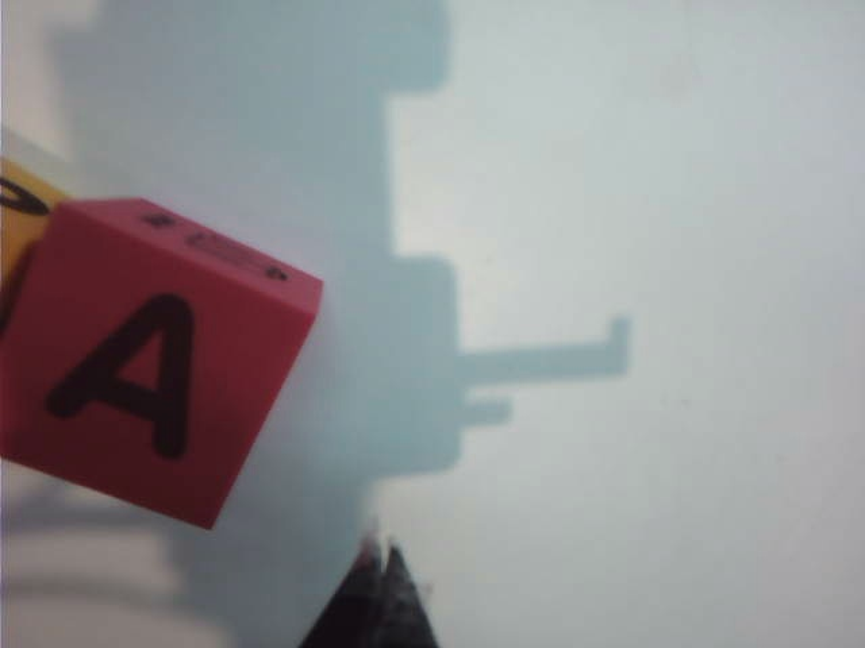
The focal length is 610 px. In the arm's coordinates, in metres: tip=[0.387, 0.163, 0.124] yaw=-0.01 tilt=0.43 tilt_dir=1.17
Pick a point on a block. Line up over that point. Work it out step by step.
Block: pixel (154, 338)
Where the gripper would land: (363, 403)
Offset right in the picture ≈ -0.040 m
Offset up in the picture ≈ 0.030 m
Picture right, in the arm's axes = (cos(yaw), sin(yaw)) = (cos(-0.01), sin(-0.01)) = (1.000, -0.010)
Picture up, in the arm's axes = (-sin(yaw), cos(yaw)) = (0.010, 1.000)
Move = offset right · picture right + offset up · picture up = -0.040 · (1.000, -0.010) + 0.030 · (0.010, 1.000) = (-0.040, 0.030) m
New position = tip + move = (0.387, 0.163) + (-0.040, 0.030) = (0.347, 0.193) m
Distance to move = √((-0.040)² + 0.030²) = 0.050 m
Lined up already (within 0.02 m)? 0.050 ≥ 0.02, so no
